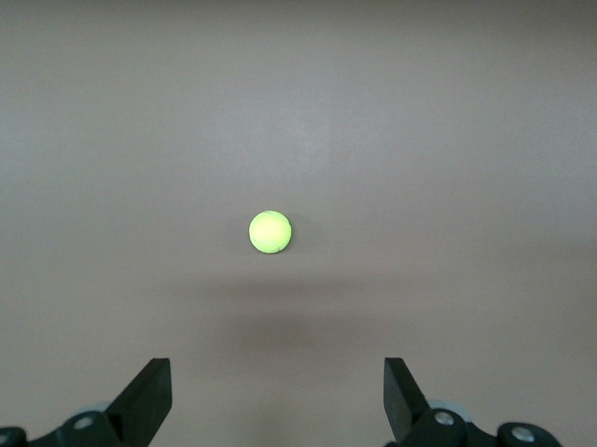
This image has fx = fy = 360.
required jaw opening for the tennis ball at [270, 232] (inches) = 2.5
